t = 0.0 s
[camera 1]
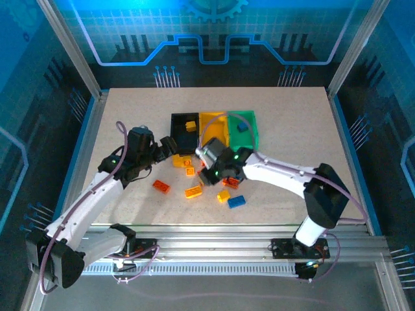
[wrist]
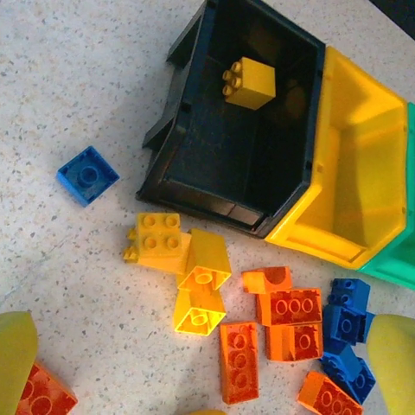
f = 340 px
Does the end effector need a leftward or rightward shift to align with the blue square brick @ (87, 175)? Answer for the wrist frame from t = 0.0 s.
left
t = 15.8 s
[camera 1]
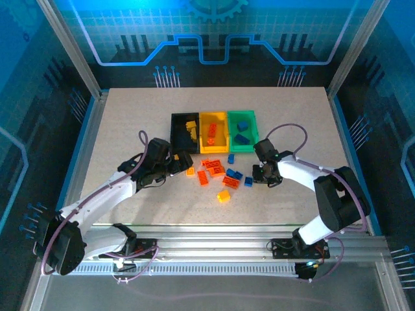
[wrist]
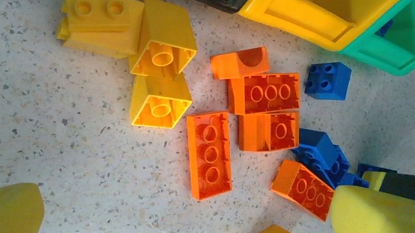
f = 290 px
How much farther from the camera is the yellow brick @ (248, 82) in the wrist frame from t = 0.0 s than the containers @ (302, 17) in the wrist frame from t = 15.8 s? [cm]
8.3
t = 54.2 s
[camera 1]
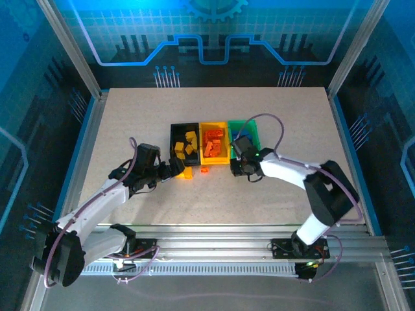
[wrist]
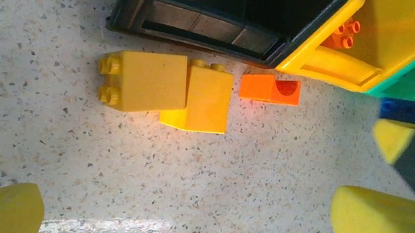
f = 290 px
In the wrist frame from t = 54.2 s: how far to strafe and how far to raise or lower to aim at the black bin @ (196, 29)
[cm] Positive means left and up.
(-0.6, +3.0)
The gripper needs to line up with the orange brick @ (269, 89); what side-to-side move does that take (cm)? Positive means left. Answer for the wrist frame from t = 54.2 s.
-5.9
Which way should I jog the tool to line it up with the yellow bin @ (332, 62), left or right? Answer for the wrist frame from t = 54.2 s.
right
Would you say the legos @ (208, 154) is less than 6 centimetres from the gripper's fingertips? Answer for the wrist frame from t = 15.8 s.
no
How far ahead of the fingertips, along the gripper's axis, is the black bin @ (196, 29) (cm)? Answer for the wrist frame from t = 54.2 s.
9.4
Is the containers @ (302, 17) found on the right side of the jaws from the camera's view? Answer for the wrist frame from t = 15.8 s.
yes
